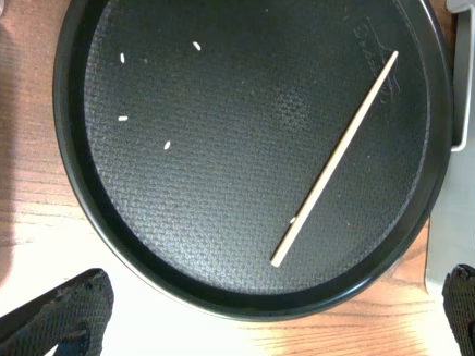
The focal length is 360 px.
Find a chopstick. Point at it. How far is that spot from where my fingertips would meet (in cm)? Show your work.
Where the fingertips would meet: pixel (275, 285), depth ≈ 9.5 cm
Chopstick: pixel (294, 229), depth ≈ 32.0 cm
Ahead = object depth − fingertip depth = 32.0 − 9.5 = 22.5 cm
Right of the fingertips ≈ 1.5 cm
Down from the fingertips ≈ 2.8 cm
Distance = √(ahead² + right² + down²) = √(22.5² + 1.5² + 2.8²) = 22.7 cm
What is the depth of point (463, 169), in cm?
36.4
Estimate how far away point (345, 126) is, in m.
0.34
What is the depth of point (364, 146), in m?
0.35
